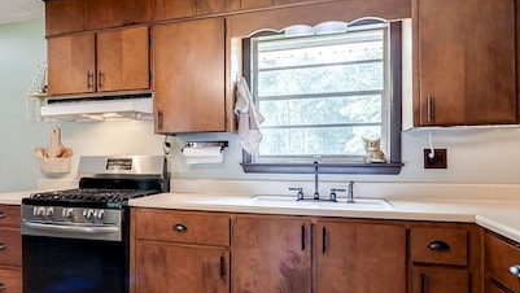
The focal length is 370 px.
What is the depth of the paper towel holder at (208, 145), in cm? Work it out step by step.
Edges: (183, 146), (228, 146)
Real size ≈ 32.3 cm
Size in pixels = 228 − 183 = 45 px
Depth = focal length × real size ÷ size in pixels = 370 × 32.3 ÷ 45 = 265.6 cm
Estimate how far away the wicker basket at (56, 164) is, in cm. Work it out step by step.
Edges: (40, 166), (72, 165)
Real size ≈ 27.4 cm
Size in pixels = √((72 − 40)² + (166 − 165)²) = 32 px
Depth = focal length × real size ÷ size in pixels = 370 × 27.4 ÷ 32 = 316.8 cm
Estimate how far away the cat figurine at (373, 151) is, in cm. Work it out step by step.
Edges: (375, 138), (375, 163)
Real size ≈ 15.9 cm
Size in pixels = 163 − 138 = 25 px
Depth = focal length × real size ÷ size in pixels = 370 × 15.9 ÷ 25 = 235.3 cm
